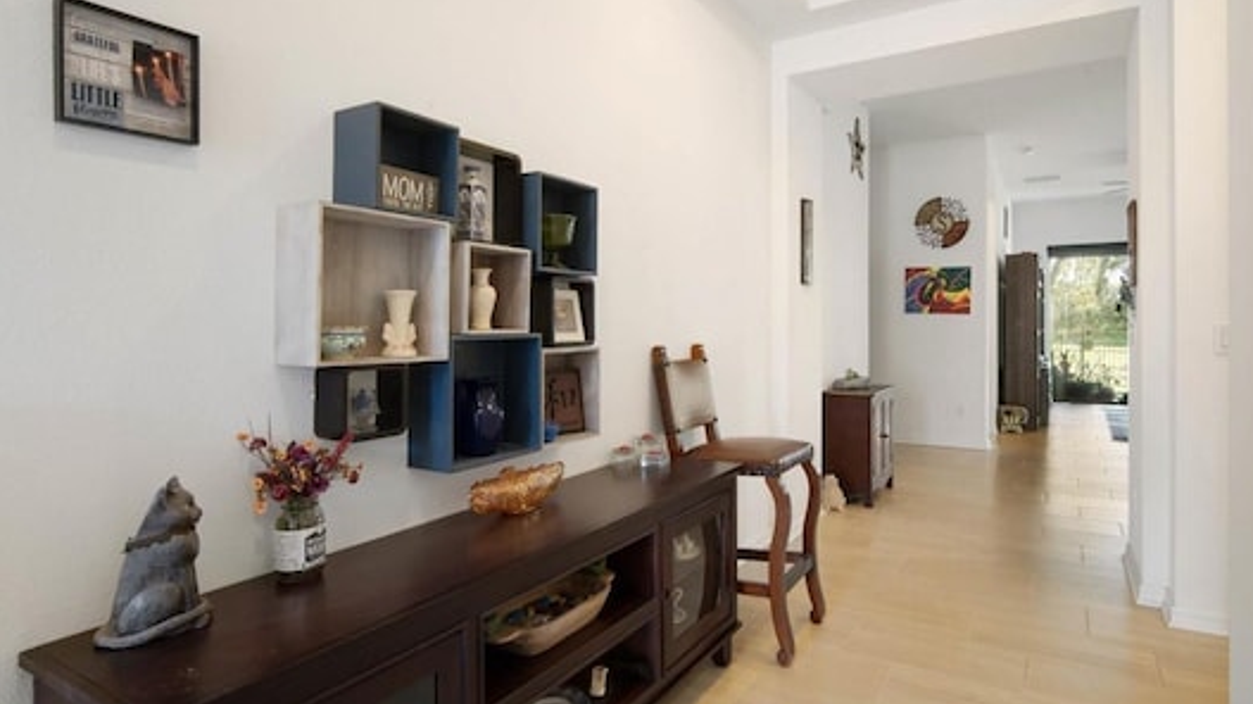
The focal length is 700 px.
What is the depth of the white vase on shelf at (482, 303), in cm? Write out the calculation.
Endpoints: (485, 267), (482, 331)
Physical size: about 17.4 cm
Size in the image = sqrt((485 - 482)^2 + (331 - 267)^2) = 64 px
Depth = focal length * physical size / size in the image = 700 * 17.4 / 64 = 190.3 cm
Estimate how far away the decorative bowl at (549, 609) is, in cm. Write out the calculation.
Endpoints: (485, 640), (614, 579)
Physical size: about 36.1 cm
Size in the image = sqrt((614 - 485)^2 + (640 - 579)^2) = 143 px
Depth = focal length * physical size / size in the image = 700 * 36.1 / 143 = 176.7 cm
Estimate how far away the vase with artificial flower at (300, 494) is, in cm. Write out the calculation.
Endpoints: (299, 440), (299, 583)
Physical size: about 28.9 cm
Size in the image = 583 - 440 = 143 px
Depth = focal length * physical size / size in the image = 700 * 28.9 / 143 = 141.5 cm
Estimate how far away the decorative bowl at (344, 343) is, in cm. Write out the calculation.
Endpoints: (320, 343), (367, 343)
Physical size: about 10.2 cm
Size in the image = 367 - 320 = 47 px
Depth = focal length * physical size / size in the image = 700 * 10.2 / 47 = 151.9 cm
